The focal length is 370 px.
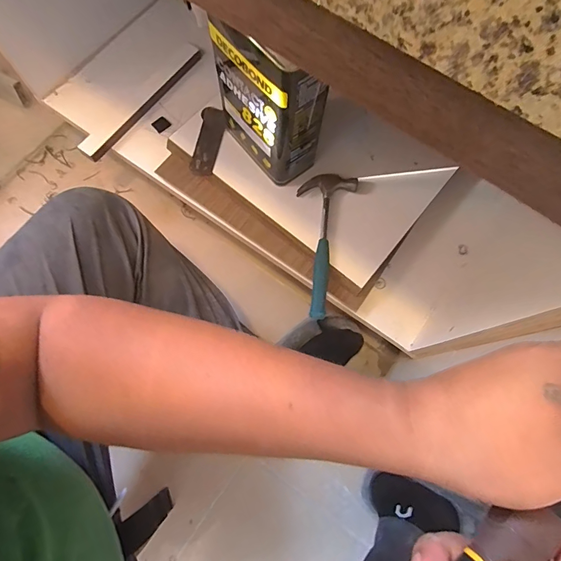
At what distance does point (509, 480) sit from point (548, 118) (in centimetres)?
15.4

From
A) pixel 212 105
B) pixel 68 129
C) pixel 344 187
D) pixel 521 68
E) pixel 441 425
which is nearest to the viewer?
pixel 521 68

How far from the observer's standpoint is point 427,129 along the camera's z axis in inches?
9.46

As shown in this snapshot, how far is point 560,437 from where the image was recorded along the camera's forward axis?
154 mm

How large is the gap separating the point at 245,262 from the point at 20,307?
597 millimetres

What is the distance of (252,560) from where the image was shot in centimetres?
65.5

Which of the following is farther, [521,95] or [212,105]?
[212,105]

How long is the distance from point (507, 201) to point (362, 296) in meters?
0.314

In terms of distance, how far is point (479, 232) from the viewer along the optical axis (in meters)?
0.671

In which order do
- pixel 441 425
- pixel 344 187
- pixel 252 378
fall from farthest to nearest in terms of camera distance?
pixel 344 187
pixel 252 378
pixel 441 425

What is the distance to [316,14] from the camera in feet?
0.726

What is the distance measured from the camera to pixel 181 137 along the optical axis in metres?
0.685

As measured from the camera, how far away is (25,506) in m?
0.266

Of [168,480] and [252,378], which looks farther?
[168,480]

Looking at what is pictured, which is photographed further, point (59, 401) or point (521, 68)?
point (59, 401)

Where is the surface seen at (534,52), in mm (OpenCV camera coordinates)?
(96, -86, 141)

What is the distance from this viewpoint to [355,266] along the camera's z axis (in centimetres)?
62.2

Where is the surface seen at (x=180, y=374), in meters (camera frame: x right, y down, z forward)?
(-0.057, 0.053, 0.211)

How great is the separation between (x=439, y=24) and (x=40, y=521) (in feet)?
1.257

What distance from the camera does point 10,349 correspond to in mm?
215

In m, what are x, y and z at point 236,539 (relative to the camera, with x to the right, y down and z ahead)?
(-0.078, 0.464, 0.670)

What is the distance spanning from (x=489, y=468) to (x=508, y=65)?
0.168 metres

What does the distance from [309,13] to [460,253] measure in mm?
556
